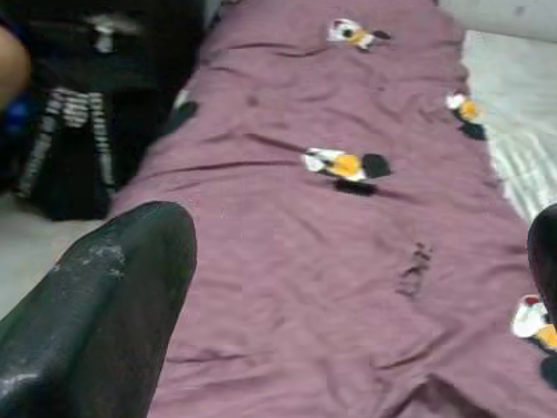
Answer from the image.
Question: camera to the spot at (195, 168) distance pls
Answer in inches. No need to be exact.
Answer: about 28 inches

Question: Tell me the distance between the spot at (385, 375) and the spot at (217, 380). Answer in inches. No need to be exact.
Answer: about 6 inches

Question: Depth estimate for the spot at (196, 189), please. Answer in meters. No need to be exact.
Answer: about 0.69 meters

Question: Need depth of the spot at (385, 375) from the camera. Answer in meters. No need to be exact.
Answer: about 0.47 meters

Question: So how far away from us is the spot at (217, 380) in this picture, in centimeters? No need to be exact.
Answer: about 46 centimeters

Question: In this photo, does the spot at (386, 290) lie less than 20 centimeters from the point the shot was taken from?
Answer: no

